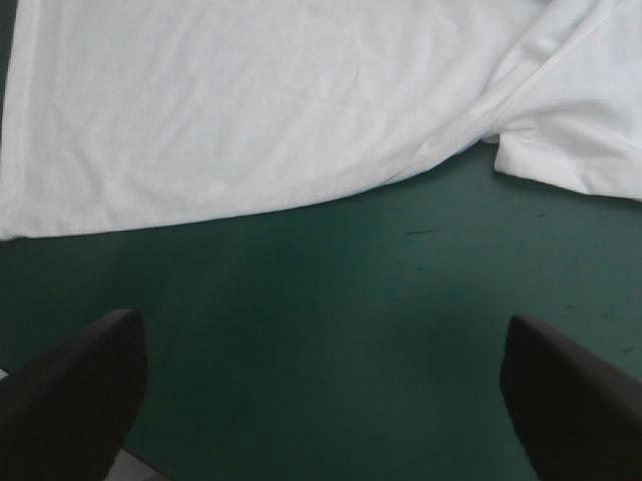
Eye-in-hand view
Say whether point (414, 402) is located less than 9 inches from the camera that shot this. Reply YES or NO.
NO

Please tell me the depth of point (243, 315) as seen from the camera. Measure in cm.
36.2

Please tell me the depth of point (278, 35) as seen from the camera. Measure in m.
0.396

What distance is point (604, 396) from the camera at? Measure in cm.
8.4

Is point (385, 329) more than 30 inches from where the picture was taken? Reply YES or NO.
NO

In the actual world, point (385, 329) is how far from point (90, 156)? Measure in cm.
28.2

